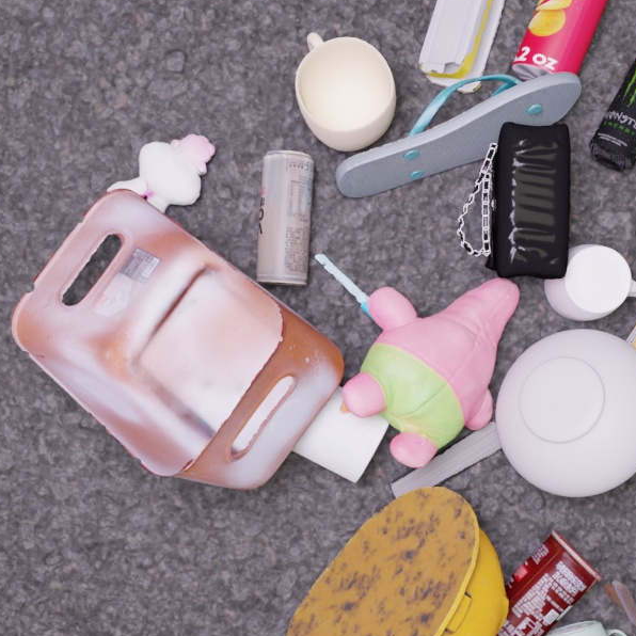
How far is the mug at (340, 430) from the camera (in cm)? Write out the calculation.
Endpoints: (340, 391), (299, 456)
True size ≈ 7.9 cm
Size in pixels = sqrt((340 - 299)^2 + (456 - 391)^2) = 77 px
Focal length ≈ 980 px
Distance from the camera = focal length * true size / size in pixels = 980 * 7.9 / 77 = 100.5 cm
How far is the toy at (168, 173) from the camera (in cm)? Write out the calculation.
Endpoints: (107, 190), (215, 148)
True size ≈ 12.0 cm
Size in pixels = sqrt((215 - 107)^2 + (190 - 148)^2) = 116 px
Distance from the camera = focal length * true size / size in pixels = 980 * 12.0 / 116 = 101.4 cm
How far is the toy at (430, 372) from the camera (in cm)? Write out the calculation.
Endpoints: (403, 295), (404, 466)
True size ≈ 17.5 cm
Size in pixels = sqrt((404 - 403)^2 + (466 - 295)^2) = 171 px
Distance from the camera = focal length * true size / size in pixels = 980 * 17.5 / 171 = 100.3 cm
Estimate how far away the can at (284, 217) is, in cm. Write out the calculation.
Endpoints: (289, 150), (281, 284)
True size ≈ 14.0 cm
Size in pixels = sqrt((289 - 281)^2 + (284 - 150)^2) = 134 px
Distance from the camera = focal length * true size / size in pixels = 980 * 14.0 / 134 = 102.4 cm
